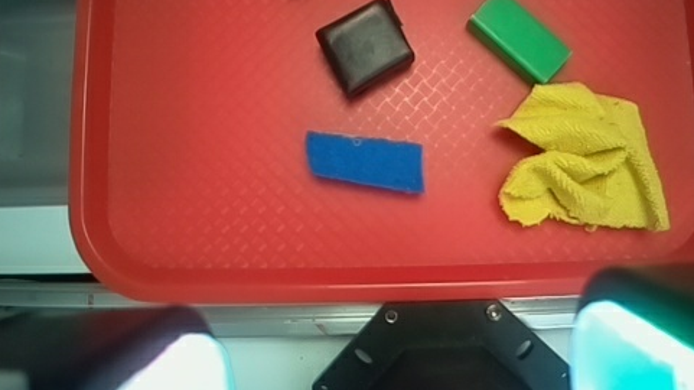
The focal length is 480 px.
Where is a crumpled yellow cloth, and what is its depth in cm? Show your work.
Location: (583, 158)
Edges: (584, 227), (586, 87)
Size in the image = √((586 - 584)² + (227 - 87)²) = 140 px
True size ≈ 8.4 cm
Distance from the camera = focal length · true size / size in the image = 480 · 8.4 / 140 = 28.8 cm
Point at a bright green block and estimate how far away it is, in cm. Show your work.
Location: (518, 35)
Edges: (482, 6), (558, 73)
Size in the image = √((558 - 482)² + (73 - 6)²) = 101 px
True size ≈ 6.2 cm
Distance from the camera = focal length · true size / size in the image = 480 · 6.2 / 101 = 29.5 cm
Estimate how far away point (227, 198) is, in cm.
28.7
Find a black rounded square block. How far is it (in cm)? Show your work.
Location: (365, 44)
Edges: (331, 66), (401, 28)
Size in the image = √((401 - 331)² + (66 - 28)²) = 80 px
True size ≈ 4.6 cm
Distance from the camera = focal length · true size / size in the image = 480 · 4.6 / 80 = 27.6 cm
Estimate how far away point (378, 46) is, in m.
0.274
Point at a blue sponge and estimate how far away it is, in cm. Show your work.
Location: (365, 162)
Edges: (308, 156), (421, 169)
Size in the image = √((421 - 308)² + (169 - 156)²) = 114 px
True size ≈ 6.7 cm
Distance from the camera = focal length · true size / size in the image = 480 · 6.7 / 114 = 28.2 cm
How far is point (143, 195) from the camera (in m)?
0.286
